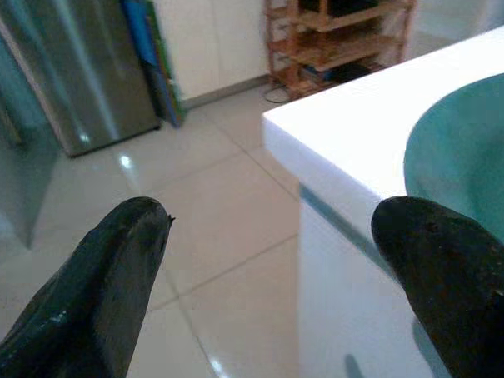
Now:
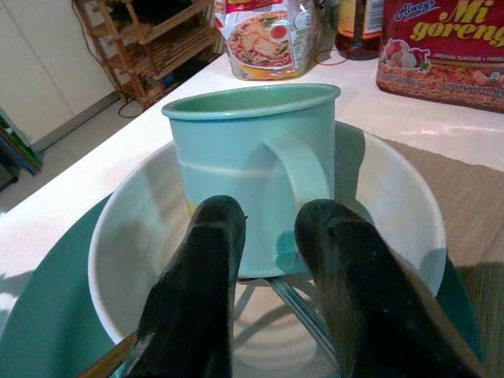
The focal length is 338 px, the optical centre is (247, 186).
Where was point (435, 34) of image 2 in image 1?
out of view
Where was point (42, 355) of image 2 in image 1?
out of view
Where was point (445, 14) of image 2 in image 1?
out of view
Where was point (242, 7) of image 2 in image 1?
out of view
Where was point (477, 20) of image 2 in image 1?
out of view
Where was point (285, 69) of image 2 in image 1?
out of view
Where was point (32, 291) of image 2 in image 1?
out of view
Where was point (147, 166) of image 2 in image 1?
out of view
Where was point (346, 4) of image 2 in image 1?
out of view
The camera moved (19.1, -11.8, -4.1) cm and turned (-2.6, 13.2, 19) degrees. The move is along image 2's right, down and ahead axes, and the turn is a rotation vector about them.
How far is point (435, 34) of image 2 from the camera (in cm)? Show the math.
Match in image 1: out of view, so can't triangulate
Depth by eye ≈ 27.0 cm
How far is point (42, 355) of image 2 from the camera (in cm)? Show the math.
Match in image 1: out of view, so can't triangulate
Depth by eye ≈ 17.4 cm
